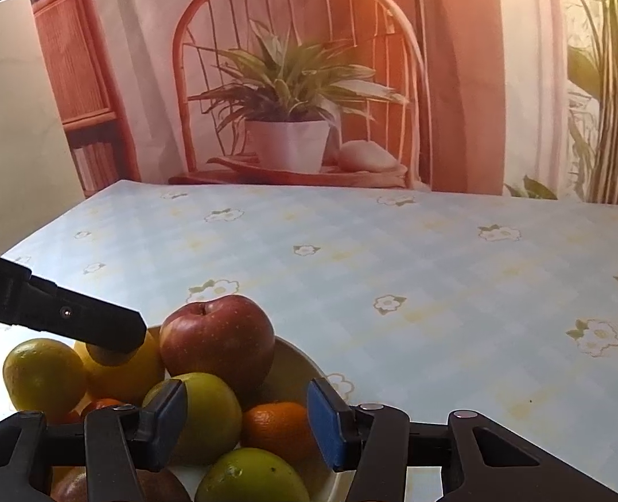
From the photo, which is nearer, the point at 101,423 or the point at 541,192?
the point at 101,423

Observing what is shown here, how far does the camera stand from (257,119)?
2.153 feet

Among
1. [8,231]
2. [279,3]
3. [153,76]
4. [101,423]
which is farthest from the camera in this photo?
[8,231]

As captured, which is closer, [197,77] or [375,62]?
[375,62]

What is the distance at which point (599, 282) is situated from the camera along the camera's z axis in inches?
12.27

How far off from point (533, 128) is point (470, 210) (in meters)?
0.199

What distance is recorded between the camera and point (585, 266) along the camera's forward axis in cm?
33.4

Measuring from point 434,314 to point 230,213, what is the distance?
28.8 centimetres

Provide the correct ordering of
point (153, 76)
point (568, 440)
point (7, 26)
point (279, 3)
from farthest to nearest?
point (7, 26) → point (153, 76) → point (279, 3) → point (568, 440)

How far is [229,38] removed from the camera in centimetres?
59.5

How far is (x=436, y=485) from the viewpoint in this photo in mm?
177

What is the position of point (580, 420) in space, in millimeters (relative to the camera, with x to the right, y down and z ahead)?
(163, 92, 200)

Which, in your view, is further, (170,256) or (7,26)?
(7,26)

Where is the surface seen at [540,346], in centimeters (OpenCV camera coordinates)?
(16.1, 6.0, 25.8)

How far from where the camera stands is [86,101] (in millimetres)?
736

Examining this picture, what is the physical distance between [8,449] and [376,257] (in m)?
0.345

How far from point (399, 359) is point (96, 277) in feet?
1.022

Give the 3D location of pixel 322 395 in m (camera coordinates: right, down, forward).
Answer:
(0.005, 0.042, 0.121)

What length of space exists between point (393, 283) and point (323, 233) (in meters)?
0.112

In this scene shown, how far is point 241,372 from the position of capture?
21.3cm

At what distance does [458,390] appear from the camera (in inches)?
9.33

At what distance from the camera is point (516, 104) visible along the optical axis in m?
0.517

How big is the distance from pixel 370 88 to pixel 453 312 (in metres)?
0.382
